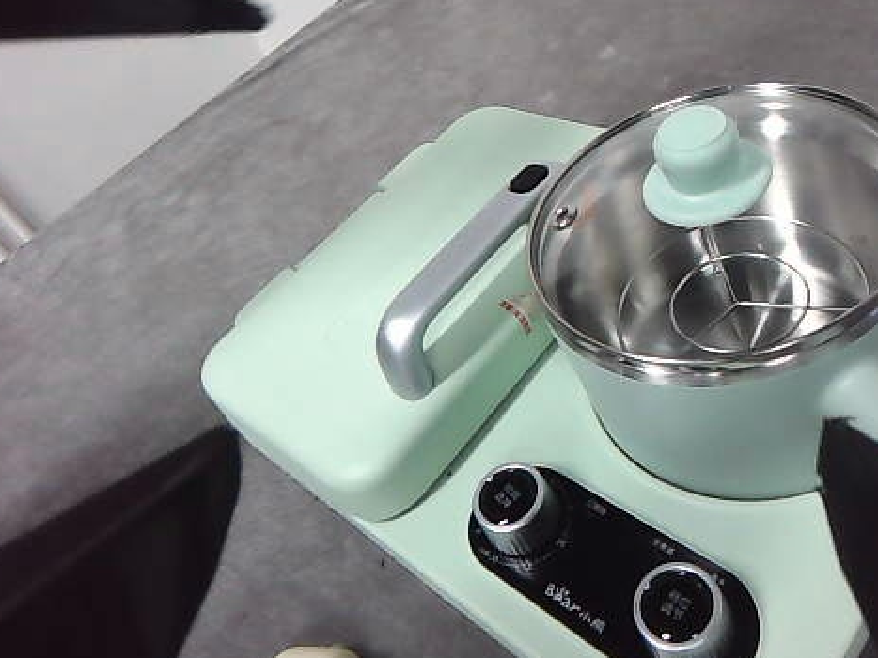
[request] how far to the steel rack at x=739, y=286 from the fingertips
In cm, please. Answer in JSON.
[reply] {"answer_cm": 24.3}
